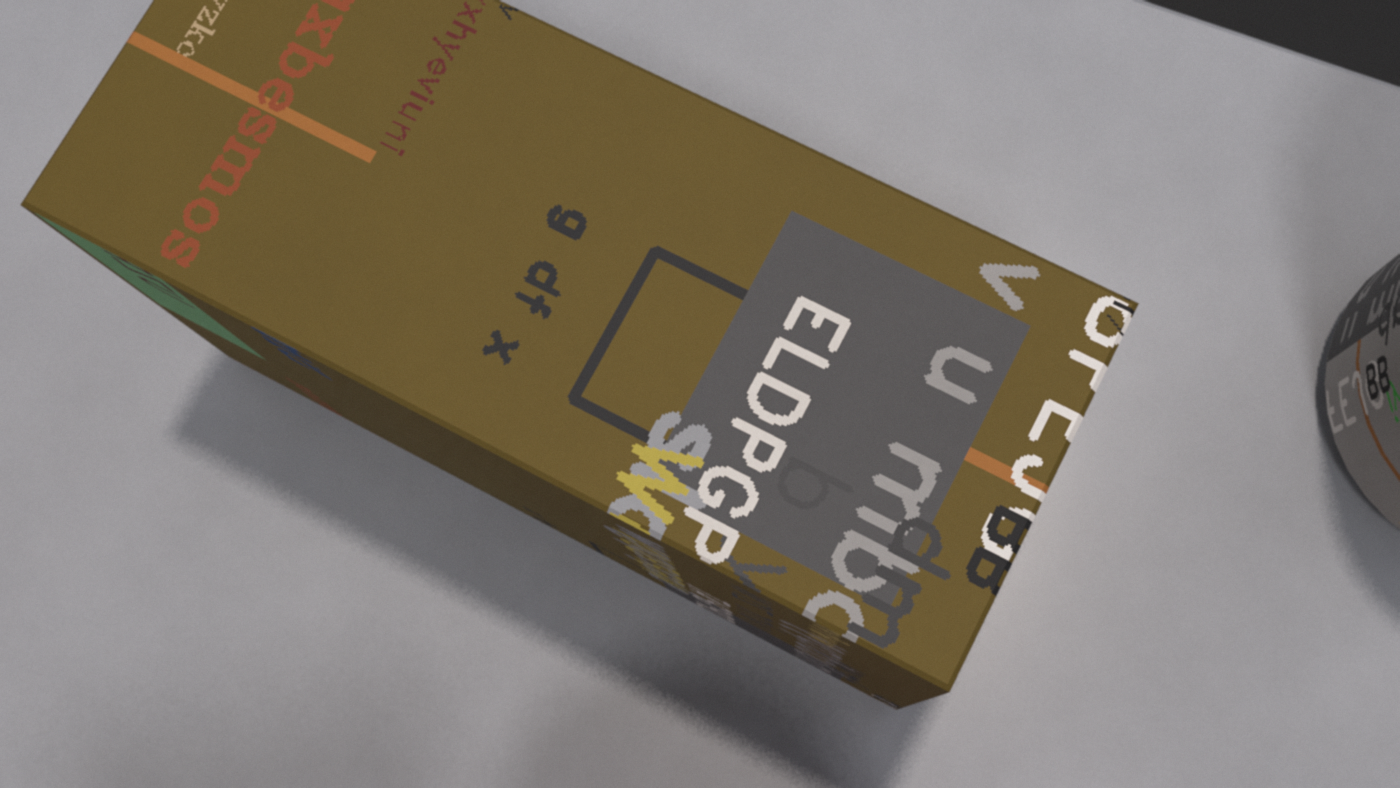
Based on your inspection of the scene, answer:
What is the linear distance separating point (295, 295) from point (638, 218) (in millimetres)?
52

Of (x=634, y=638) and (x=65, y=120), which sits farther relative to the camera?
(x=65, y=120)

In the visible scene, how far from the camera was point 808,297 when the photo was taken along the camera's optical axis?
22.4 cm

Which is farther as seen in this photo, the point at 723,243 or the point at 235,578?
the point at 235,578

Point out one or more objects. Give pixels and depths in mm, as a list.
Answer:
- box (602,307): 225 mm

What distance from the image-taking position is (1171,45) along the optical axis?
331 mm

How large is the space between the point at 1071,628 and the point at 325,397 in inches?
6.02

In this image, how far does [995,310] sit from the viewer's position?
0.222 metres

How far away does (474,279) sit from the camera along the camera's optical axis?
0.227 meters

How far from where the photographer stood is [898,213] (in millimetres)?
226

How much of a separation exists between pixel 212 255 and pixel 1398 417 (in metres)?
0.206

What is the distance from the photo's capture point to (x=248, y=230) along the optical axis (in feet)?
0.755

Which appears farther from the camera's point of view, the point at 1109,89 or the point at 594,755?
the point at 1109,89

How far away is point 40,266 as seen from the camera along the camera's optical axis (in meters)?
0.331

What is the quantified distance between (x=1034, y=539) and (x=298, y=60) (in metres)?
0.169

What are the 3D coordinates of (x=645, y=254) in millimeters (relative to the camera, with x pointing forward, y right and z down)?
(226, -8, -21)

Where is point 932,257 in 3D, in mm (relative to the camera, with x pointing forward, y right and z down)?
(224, 34, -20)

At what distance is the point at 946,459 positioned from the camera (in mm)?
217
